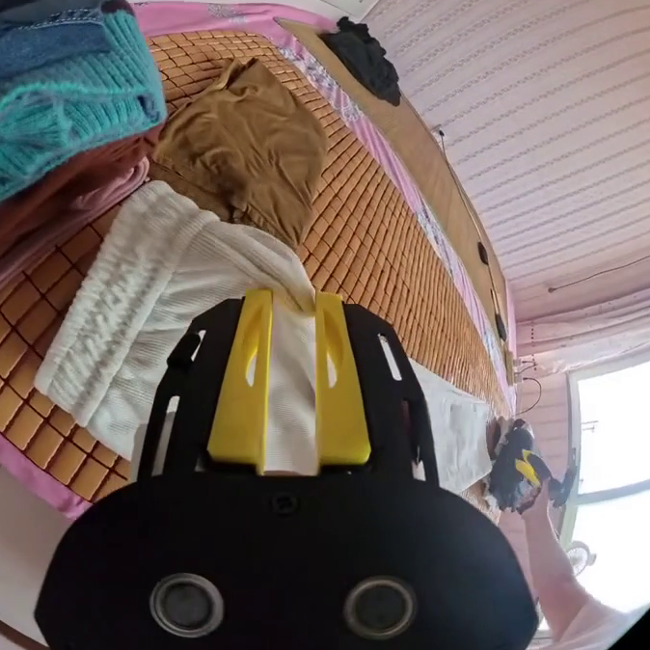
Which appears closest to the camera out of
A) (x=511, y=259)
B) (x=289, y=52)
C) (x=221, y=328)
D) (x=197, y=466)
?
(x=197, y=466)

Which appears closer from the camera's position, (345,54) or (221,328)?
(221,328)

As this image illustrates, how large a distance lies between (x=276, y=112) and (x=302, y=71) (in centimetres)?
32.4

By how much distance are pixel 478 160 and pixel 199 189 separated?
169.5cm

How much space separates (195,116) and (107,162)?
5.67 inches

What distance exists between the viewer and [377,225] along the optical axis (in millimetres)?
526

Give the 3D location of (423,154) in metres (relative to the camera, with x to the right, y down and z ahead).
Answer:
(0.438, -0.696, 0.963)

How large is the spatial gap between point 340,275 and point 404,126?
933 mm

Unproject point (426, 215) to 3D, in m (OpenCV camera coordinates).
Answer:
(0.325, -0.330, 0.773)

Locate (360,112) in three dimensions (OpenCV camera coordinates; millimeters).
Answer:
(121, -614, 638)

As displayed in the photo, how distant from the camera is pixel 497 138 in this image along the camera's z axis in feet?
3.750

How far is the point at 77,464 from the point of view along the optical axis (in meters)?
0.145

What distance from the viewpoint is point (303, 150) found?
0.364 m

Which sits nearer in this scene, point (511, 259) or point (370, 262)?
point (370, 262)

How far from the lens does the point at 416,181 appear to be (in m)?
0.790

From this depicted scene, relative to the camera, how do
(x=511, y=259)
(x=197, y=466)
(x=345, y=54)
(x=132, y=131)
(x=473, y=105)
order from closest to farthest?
1. (x=197, y=466)
2. (x=132, y=131)
3. (x=345, y=54)
4. (x=473, y=105)
5. (x=511, y=259)

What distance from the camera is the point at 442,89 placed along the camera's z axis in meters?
1.056

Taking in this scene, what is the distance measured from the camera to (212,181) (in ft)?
0.828

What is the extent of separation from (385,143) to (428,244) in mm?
333

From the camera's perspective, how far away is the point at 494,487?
2.483ft

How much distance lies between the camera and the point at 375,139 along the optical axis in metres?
0.650

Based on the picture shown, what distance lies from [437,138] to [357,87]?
0.820 meters

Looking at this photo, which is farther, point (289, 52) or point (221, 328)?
point (289, 52)
